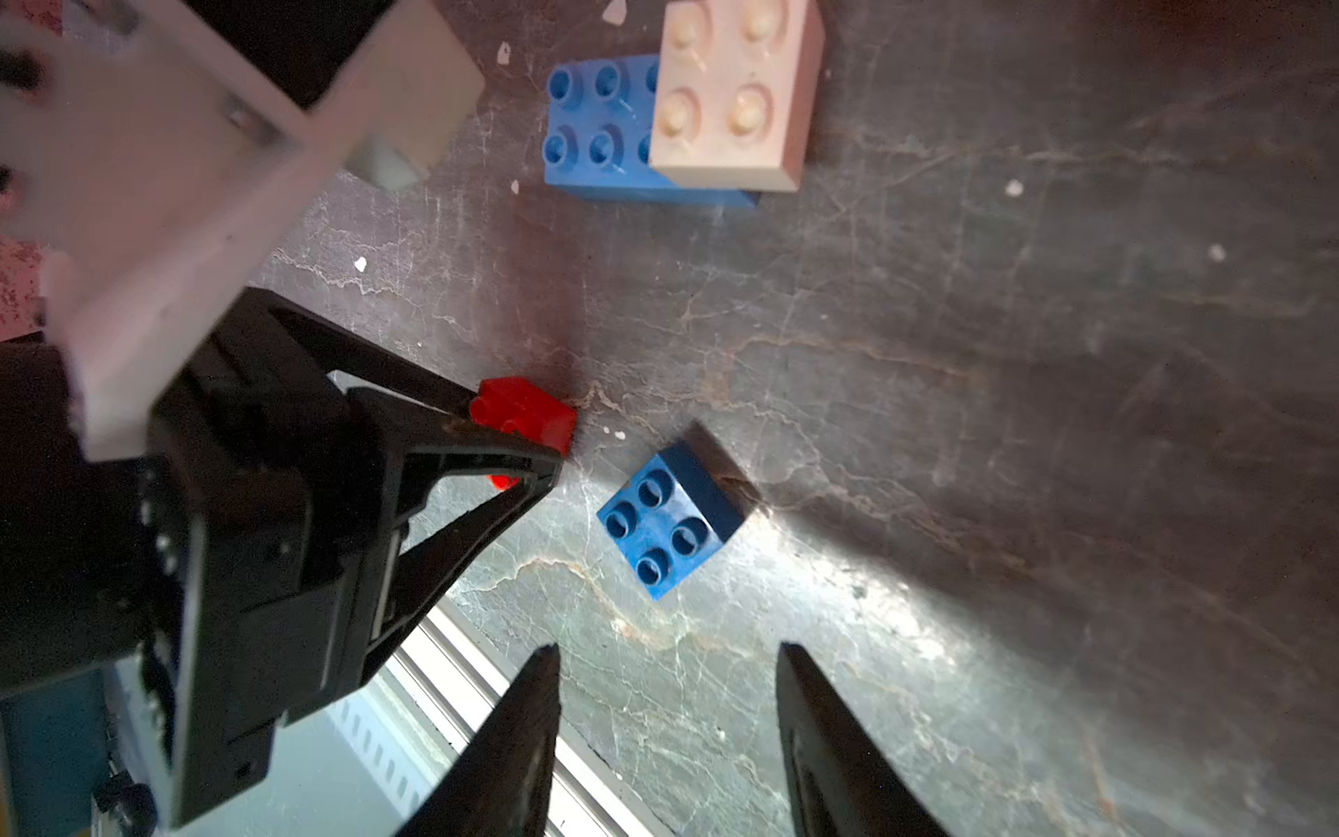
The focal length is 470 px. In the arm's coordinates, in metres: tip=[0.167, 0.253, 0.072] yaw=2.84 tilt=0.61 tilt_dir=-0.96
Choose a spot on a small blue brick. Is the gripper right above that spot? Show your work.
Small blue brick: at (671, 518)
Spot straight below the gripper: (759, 563)
Error right in the image ≈ -0.021 m
Error up in the image ≈ 0.016 m
Image right, in the arm's axes = (cos(yaw), sin(yaw)) = (cos(2.84), sin(2.84)) = (-0.955, 0.297)
Image up, in the arm's axes = (-sin(yaw), cos(yaw)) = (-0.297, -0.955)
Move = error right · image right + error up · image up = -0.021 · (-0.955, 0.297) + 0.016 · (-0.297, -0.955) = (0.015, -0.022) m
New position = tip + move = (0.167, 0.253) + (0.015, -0.022) = (0.182, 0.231) m
Distance to move = √(0.015² + (-0.022)²) = 0.027 m
Lined up (within 0.02 m)? 0.027 ≥ 0.02, so no
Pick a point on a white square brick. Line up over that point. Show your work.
White square brick: at (741, 50)
Spot straight below the gripper: (759, 563)
Error right in the image ≈ 0.006 m (measured in the arm's xy plane; from this camera angle, the point appears left of the landing spot)
Error up in the image ≈ 0.118 m
Image right, in the arm's axes = (cos(yaw), sin(yaw)) = (cos(2.84), sin(2.84)) = (-0.955, 0.297)
Image up, in the arm's axes = (-sin(yaw), cos(yaw)) = (-0.297, -0.955)
Move = error right · image right + error up · image up = 0.006 · (-0.955, 0.297) + 0.118 · (-0.297, -0.955) = (-0.041, -0.111) m
New position = tip + move = (0.167, 0.253) + (-0.041, -0.111) = (0.126, 0.142) m
Distance to move = √((-0.041)² + (-0.111)²) = 0.118 m
Lined up to begin with (within 0.02 m)? 0.118 ≥ 0.02, so no
